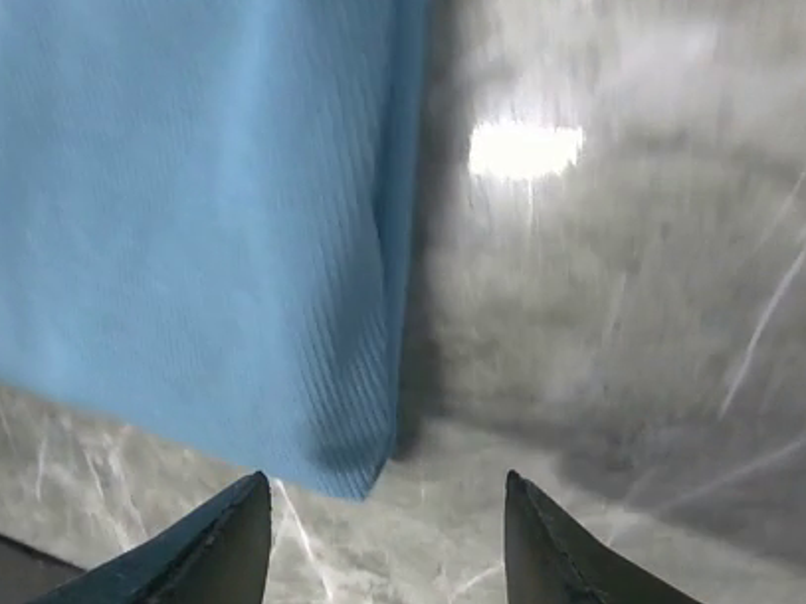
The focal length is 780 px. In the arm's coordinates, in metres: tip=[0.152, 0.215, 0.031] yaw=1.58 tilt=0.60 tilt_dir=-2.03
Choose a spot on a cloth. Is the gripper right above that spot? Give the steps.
Cloth: pixel (107, 155)
Going straight down, the gripper lands at: (443, 432)
Gap right in the picture: about -0.059 m
Gap up in the picture: about 0.056 m
Picture right, in the arm's axes = (cos(yaw), sin(yaw)) = (cos(1.58), sin(1.58)) = (-0.009, 1.000)
Picture up, in the arm's axes = (-sin(yaw), cos(yaw)) = (-1.000, -0.009)
Move = gap right * picture right + gap up * picture up = -0.059 * (-0.009, 1.000) + 0.056 * (-1.000, -0.009) = (-0.055, -0.060) m
Target = tip + move = (0.152, 0.215) + (-0.055, -0.060) = (0.097, 0.155) m
Distance to move = sqrt((-0.055)^2 + (-0.060)^2) = 0.081 m
Lined up (within 0.02 m)? 0.081 >= 0.02, so no
